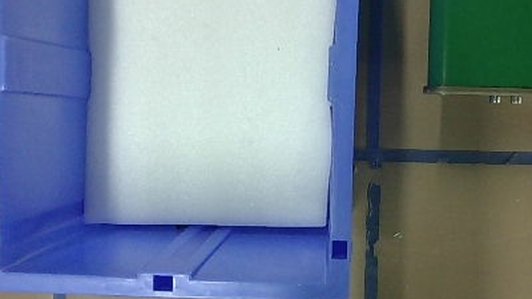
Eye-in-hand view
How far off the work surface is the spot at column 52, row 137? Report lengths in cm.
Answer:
8.2 cm
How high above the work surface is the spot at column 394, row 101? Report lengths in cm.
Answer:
0.0 cm
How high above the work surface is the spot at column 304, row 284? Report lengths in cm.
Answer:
13.7 cm
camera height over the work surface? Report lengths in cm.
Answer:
46.5 cm
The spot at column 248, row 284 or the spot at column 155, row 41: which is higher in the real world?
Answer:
the spot at column 248, row 284
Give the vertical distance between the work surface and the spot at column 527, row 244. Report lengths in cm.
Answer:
0.0 cm
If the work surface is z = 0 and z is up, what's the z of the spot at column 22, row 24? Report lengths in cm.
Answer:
11.6 cm
